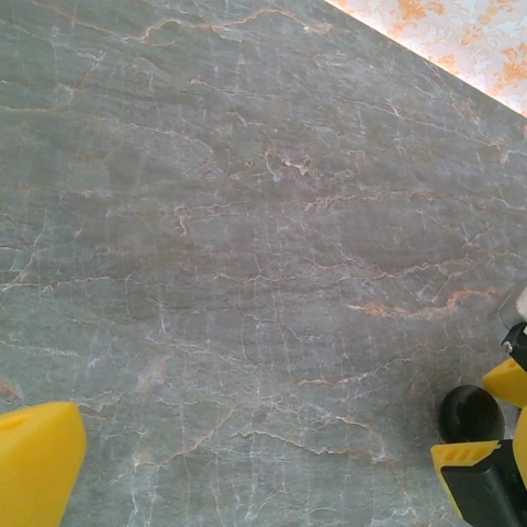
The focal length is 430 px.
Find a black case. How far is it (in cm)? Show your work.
Pixel: (471, 412)
Edges: (438, 415), (500, 412)
Size in pixels = sqrt((500 - 438)**2 + (415 - 412)**2) = 62 px
Real size ~ 4.6 cm
Distance from the camera = focal length * real size / size in pixels = 430 * 4.6 / 62 = 31.9 cm
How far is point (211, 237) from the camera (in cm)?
29.5
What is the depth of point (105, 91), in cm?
30.5
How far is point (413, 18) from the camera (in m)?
0.46
